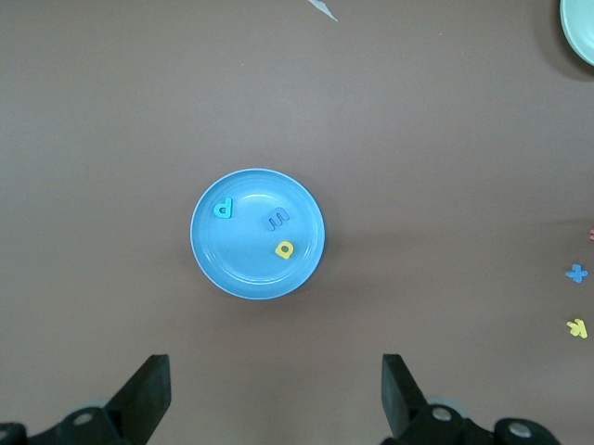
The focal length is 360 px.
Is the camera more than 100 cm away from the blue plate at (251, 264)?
no

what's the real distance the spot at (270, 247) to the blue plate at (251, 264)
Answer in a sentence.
Measured in 3D, the distance from the spot at (270, 247) to the blue plate at (251, 264) is 3.9 cm.

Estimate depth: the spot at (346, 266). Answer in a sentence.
In this image, the depth of the spot at (346, 266) is roughly 56.5 cm.

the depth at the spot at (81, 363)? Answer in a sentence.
In this image, the depth of the spot at (81, 363) is roughly 58.7 cm.

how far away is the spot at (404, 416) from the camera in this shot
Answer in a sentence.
The spot at (404, 416) sits 11.7 cm from the camera.

